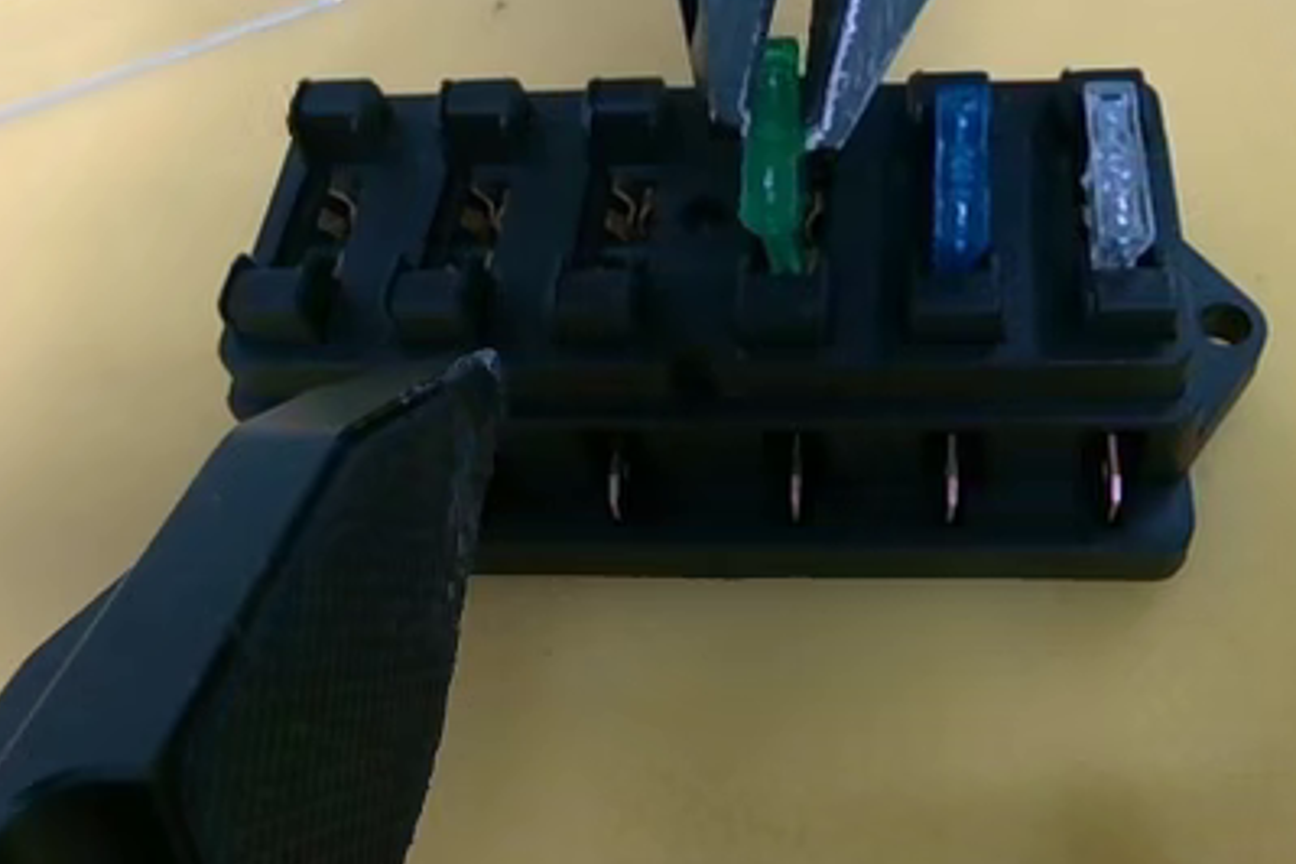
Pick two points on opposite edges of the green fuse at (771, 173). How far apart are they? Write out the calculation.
True size ≈ 2.1 cm
Endpoints: (771, 40), (771, 264)
Apparent size = 264 - 40 = 224 px
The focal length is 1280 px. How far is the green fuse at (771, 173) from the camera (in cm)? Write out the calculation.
Depth = focal length * true size / apparent size = 1280 * 2.1 / 224 = 12.0 cm
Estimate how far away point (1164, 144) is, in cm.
12.6
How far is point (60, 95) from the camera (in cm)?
19.4
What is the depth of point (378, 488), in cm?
7.6
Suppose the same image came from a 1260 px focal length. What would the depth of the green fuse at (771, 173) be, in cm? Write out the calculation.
Depth = focal length * true size / apparent size = 1260 * 2.1 / 224 = 11.8 cm
